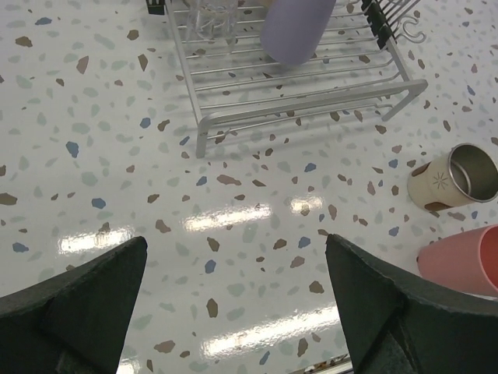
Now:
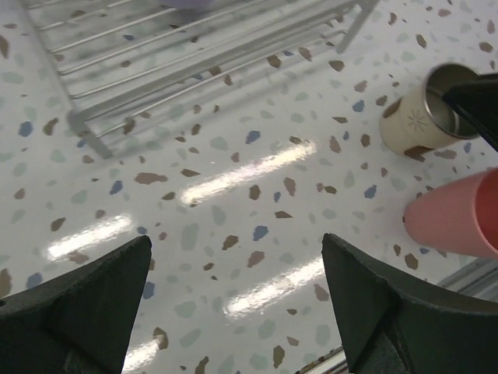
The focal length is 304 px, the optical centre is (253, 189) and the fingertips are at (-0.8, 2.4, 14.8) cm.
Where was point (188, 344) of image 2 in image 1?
[233, 318]
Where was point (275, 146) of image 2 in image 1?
[325, 179]
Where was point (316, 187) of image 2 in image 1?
[352, 217]
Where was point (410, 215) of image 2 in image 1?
[423, 256]
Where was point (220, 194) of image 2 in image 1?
[279, 205]
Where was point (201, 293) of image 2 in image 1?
[251, 279]
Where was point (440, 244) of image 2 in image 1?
[446, 282]
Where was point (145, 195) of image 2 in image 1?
[222, 192]
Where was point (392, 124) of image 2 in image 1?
[419, 181]
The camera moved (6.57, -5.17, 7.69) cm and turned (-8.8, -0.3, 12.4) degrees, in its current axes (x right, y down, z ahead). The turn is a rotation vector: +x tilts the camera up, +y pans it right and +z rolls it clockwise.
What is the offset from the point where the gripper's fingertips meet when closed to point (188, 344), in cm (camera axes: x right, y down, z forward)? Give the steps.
Match in image 1: (233, 318)
Lens distortion: small
Without the rotation = (233, 318) rotated by (8.8, 0.3, -12.4) degrees = (257, 267)
Disparity in y = 267 - 344 = -77 px
Pixels from centre = 267 - 189 = 78 px
Depth = (focal length × move down - pixels from centre × move ahead) / disparity = (304 × (-5.17) - 78 × 7.69) / (-77) = (-1571.68 - 599.82) / (-77) = -2171.5 / (-77) = 28.2 cm
Right of the camera = (x - centre x) × depth / focal length = (188 - 253) × 28.2 / 304 = -6.0 cm
Down from the camera = (y - centre y) × depth / focal length = (344 - 189) × 28.2 / 304 = 14.4 cm
Offset = (right, down, depth) - fingertips = (-6.0, 14.4, 28.2) - (-0.8, 2.4, 14.8) = (-5.2, 12.0, 13.4) cm
Between the fingers? no
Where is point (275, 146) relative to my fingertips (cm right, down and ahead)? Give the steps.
Match in image 1: (325, 179)
Lens distortion: small
Without the rotation = (325, 179) rotated by (8.8, 0.3, -12.4) degrees = (319, 116)
Disparity in x = 319 - 275 = 44 px
Pixels from centre = 319 - 253 = 66 px
Depth = (focal length × move right - pixels from centre × move ahead) / disparity = (304 × 6.57 - 66 × 7.69) / 44 = (1997.28 - 507.54) / 44 = 1489.74 / 44 = 33.9 cm
Right of the camera = (x - centre x) × depth / focal length = (275 - 253) × 33.9 / 304 = 2.5 cm
Down from the camera = (y - centre y) × depth / focal length = (146 - 189) × 33.9 / 304 = -4.8 cm
Offset = (right, down, depth) - fingertips = (2.5, -4.8, 33.9) - (-0.8, 2.4, 14.8) = (3.3, -7.2, 19.1) cm
Between the fingers? no
